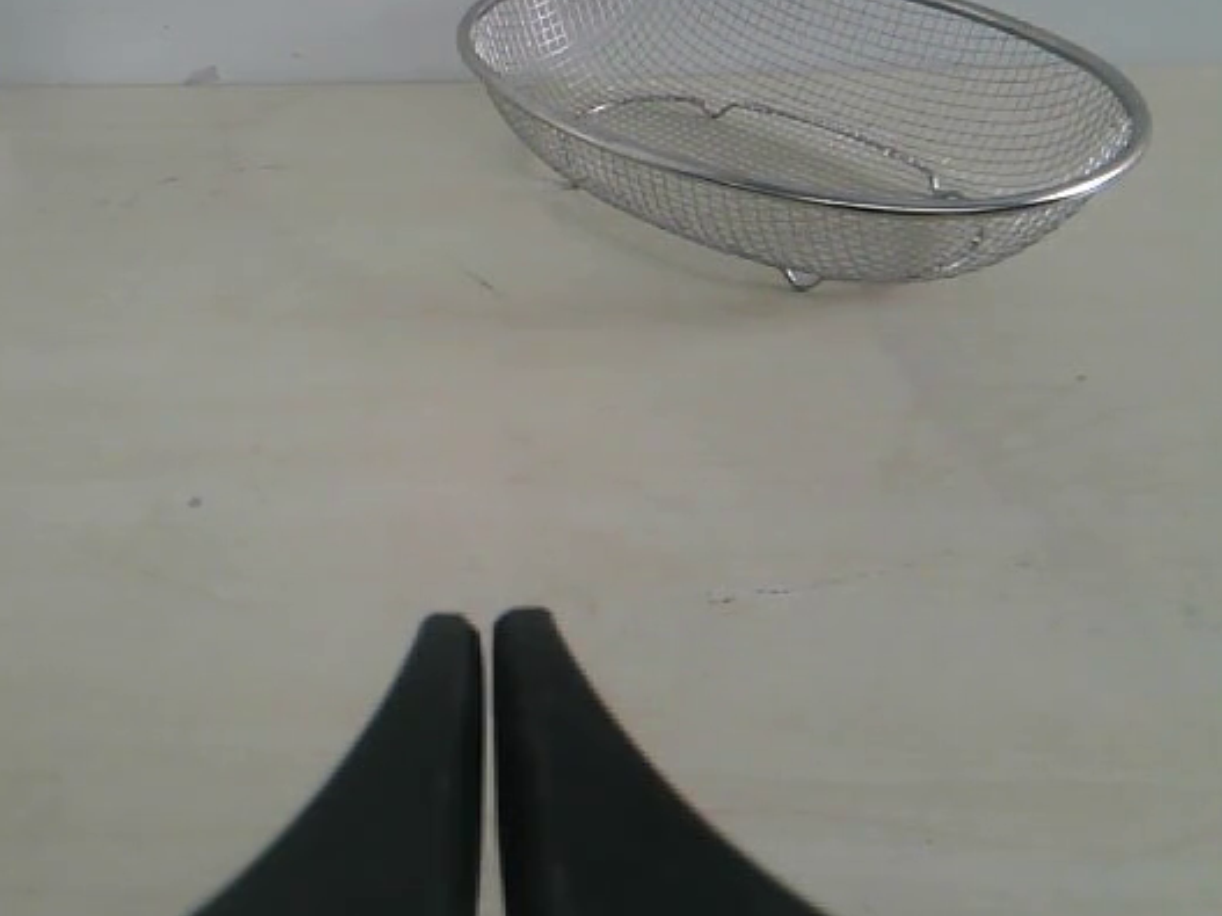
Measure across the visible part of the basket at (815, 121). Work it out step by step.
Actual span ≈ 28.4 cm
Opposite edges: (461, 52), (1101, 189)
Span in the image = sqrt((1101 - 461)^2 + (189 - 52)^2) = 654 px
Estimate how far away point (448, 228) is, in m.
0.54
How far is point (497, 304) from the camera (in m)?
0.49
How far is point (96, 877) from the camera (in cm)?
28.1
